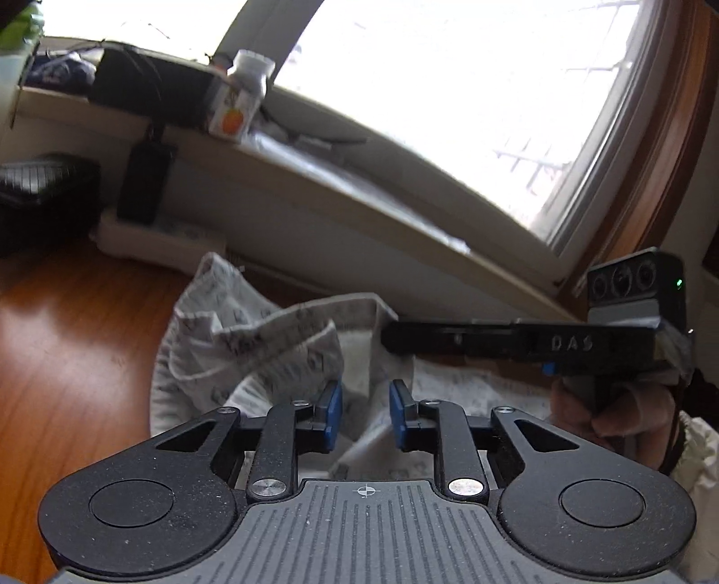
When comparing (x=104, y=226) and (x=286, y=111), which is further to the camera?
(x=286, y=111)

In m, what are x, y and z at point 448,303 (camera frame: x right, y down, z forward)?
(0.099, -0.007, 0.420)

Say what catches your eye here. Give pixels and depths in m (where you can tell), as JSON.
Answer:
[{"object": "white garment", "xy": [252, 342], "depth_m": 0.145}, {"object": "wooden table", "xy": [68, 323]}, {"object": "orange-labelled jar", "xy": [238, 98], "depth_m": 0.229}]

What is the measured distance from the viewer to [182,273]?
9.72 inches

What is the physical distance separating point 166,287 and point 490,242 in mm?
452

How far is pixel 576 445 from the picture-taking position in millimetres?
67

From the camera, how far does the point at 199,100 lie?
21.6 centimetres

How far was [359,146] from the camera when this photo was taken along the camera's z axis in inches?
14.97

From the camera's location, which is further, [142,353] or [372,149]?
[372,149]

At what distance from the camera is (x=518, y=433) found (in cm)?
7.6

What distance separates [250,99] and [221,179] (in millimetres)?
76

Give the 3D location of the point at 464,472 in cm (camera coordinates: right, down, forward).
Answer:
(2.0, 3.4, 6.3)

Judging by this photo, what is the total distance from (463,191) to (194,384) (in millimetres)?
425

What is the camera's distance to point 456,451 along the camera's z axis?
70 mm

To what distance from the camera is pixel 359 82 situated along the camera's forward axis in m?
0.366

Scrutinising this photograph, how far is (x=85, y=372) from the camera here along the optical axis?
0.420ft

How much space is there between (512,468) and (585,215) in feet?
2.030
